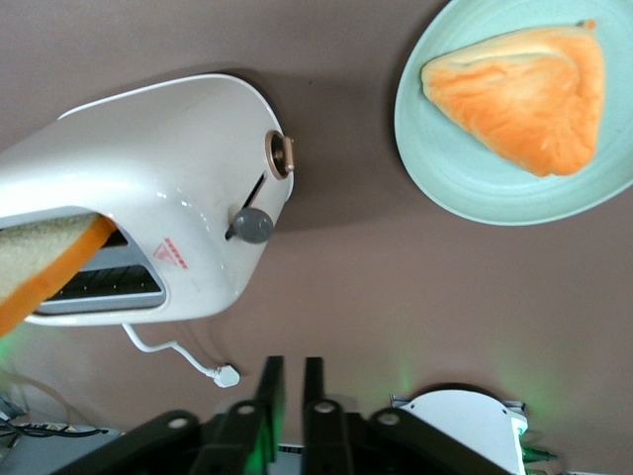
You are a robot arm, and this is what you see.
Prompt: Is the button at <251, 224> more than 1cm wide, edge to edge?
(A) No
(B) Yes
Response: B

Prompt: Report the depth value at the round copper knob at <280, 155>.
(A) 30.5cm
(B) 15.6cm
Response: A

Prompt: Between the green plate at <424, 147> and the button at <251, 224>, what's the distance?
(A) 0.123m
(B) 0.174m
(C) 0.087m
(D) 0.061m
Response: B

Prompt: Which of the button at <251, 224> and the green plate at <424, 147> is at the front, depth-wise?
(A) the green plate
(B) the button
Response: B

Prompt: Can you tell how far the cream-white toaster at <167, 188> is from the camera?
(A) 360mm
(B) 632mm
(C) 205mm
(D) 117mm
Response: C

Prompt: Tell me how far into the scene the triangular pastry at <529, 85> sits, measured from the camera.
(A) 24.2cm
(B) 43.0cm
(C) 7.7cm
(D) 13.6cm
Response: A

